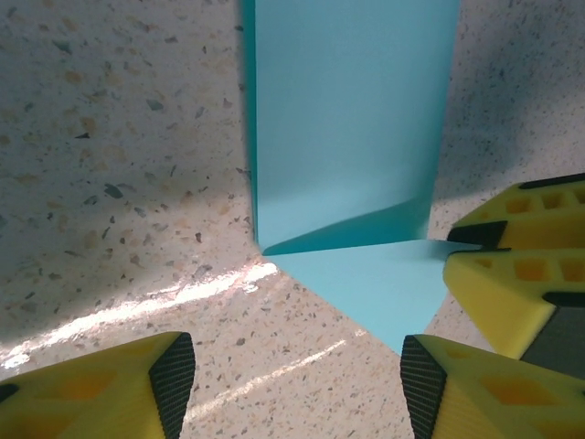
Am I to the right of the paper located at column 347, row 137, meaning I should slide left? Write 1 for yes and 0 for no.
0

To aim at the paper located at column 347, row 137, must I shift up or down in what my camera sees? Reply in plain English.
That's a move up.

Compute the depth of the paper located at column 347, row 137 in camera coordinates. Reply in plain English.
Maybe 13.8 cm.

